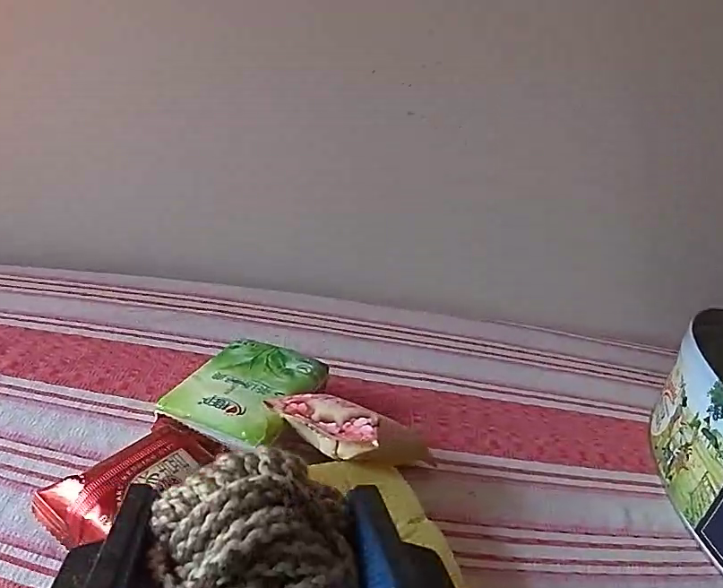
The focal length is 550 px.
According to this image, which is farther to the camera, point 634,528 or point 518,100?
point 518,100

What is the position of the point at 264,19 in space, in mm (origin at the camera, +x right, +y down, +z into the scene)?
(-56, -186, 335)

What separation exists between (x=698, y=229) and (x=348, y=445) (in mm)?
369

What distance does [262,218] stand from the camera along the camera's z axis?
1.283 feet

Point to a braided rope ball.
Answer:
(257, 574)

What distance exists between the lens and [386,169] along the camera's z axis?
38.0 cm

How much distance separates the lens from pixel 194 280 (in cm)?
40.9

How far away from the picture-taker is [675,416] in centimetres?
27.7

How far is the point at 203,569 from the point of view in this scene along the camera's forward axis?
0.268 feet

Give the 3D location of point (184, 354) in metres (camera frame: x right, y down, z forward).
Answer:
(-0.102, 0.034, 0.304)

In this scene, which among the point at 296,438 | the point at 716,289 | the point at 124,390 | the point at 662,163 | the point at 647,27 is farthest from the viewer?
the point at 716,289

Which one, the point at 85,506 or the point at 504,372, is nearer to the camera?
the point at 85,506

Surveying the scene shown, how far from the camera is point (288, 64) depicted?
1.145 feet

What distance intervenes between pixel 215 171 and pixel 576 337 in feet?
0.993

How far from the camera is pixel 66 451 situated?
21.5cm

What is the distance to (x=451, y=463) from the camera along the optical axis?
258mm

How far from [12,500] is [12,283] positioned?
22.9 cm

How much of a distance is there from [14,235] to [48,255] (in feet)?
0.117
